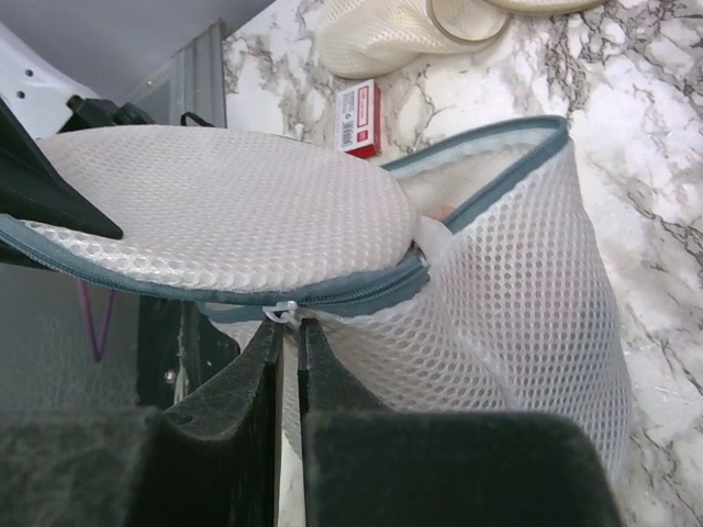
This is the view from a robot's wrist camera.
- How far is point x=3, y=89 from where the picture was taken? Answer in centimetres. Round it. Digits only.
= 35
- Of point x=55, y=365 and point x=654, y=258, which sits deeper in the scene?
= point x=55, y=365
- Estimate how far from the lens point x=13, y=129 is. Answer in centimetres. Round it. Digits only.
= 14
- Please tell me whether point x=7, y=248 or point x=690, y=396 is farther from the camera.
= point x=690, y=396
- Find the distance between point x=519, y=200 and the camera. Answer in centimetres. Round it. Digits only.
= 18
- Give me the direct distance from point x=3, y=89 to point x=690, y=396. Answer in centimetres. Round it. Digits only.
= 49
